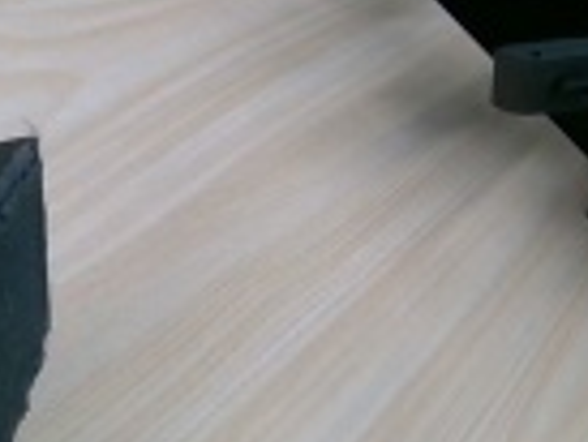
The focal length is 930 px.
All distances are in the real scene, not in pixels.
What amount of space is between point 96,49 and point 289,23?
0.309 feet

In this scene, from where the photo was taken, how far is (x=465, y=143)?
37.6 cm

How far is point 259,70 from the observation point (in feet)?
1.077

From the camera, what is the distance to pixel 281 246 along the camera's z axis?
0.283 meters

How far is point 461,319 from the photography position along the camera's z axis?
31.2 cm

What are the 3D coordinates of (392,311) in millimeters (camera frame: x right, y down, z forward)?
(30, 27, 295)

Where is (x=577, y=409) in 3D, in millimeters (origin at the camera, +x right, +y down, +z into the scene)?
(94, 62, 320)

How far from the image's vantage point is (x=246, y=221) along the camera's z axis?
0.925ft

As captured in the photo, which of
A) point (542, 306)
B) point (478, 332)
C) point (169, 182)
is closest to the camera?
point (169, 182)

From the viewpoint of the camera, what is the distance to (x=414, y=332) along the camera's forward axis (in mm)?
296

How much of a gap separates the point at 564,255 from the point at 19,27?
0.728 feet

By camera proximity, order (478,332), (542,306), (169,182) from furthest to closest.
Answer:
(542,306) → (478,332) → (169,182)

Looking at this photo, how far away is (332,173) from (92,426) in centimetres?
13.4

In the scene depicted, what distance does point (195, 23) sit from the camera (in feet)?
1.057

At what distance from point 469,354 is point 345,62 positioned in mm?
124

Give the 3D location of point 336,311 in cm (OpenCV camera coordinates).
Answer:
(1.2, 2.6, 28.1)

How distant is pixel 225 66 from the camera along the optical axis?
1.043 ft

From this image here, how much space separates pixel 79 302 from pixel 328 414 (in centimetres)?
7.5

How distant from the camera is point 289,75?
0.336 metres

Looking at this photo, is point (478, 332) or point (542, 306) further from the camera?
point (542, 306)

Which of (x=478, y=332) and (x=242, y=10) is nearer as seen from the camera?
(x=478, y=332)

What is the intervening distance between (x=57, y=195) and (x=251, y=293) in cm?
6.1
